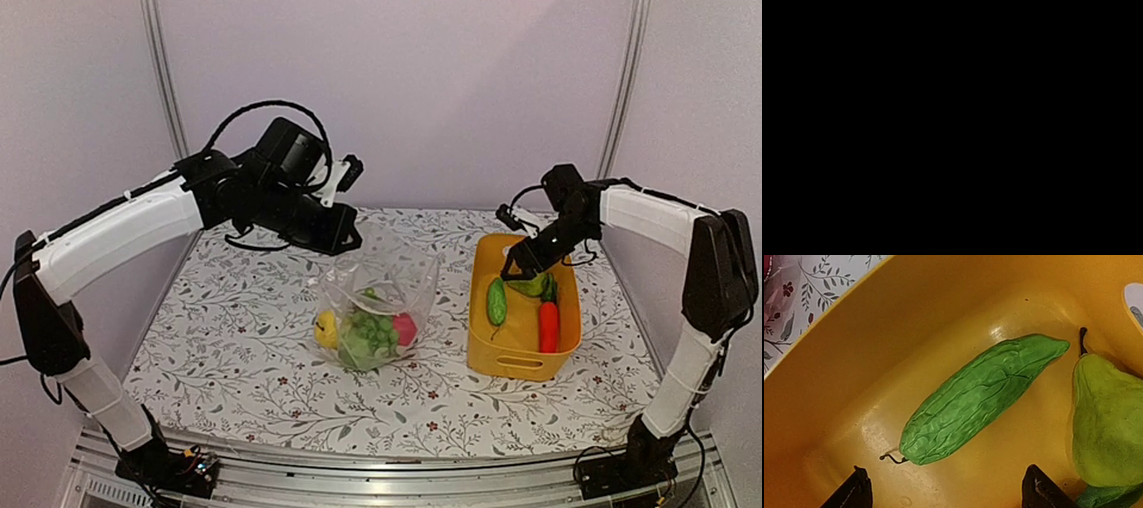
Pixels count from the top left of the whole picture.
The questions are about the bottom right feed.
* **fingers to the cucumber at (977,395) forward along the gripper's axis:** 6.5 cm
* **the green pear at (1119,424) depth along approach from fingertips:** 2.6 cm
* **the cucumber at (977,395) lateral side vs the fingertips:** right
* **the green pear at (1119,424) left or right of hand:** right
